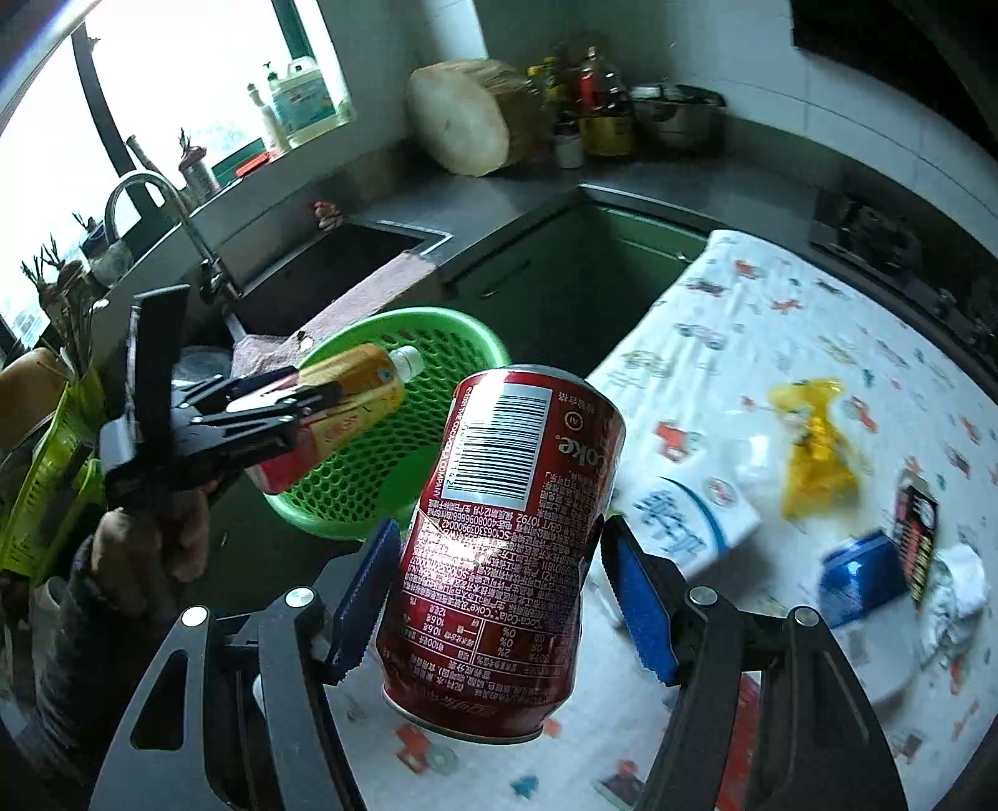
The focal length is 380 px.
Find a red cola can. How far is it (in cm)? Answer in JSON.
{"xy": [499, 537], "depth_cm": 9.1}
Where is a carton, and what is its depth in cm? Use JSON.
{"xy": [693, 524], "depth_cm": 19.6}
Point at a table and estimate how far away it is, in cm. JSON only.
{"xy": [780, 300], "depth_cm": 34.0}
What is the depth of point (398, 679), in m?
0.083
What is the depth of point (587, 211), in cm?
66.8
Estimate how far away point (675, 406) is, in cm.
29.2
